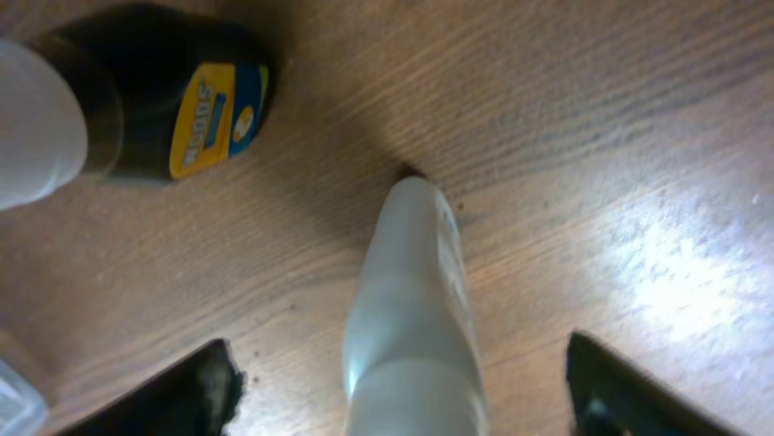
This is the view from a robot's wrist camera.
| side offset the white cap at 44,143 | 0.06 metres to the left |
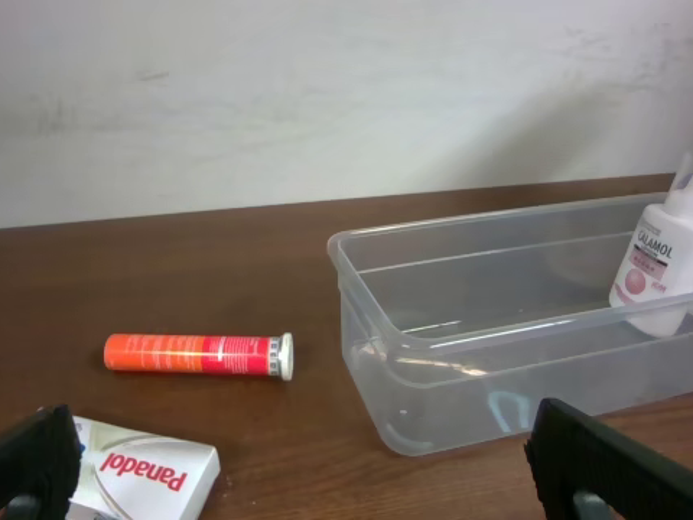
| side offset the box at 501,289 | 0.16 metres to the right |
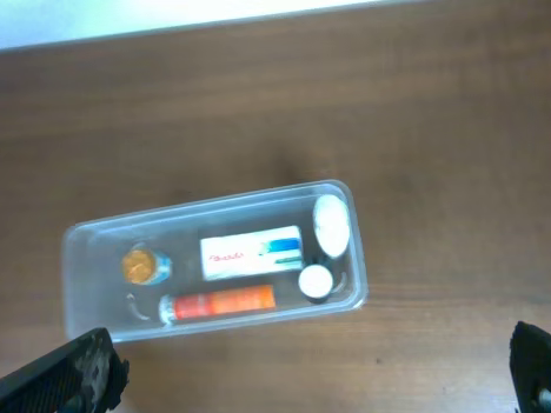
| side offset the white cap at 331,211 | 0.03 metres to the right |
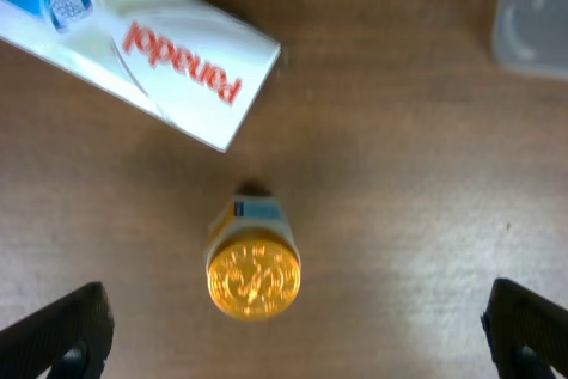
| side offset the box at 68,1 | 0.09 metres to the left |
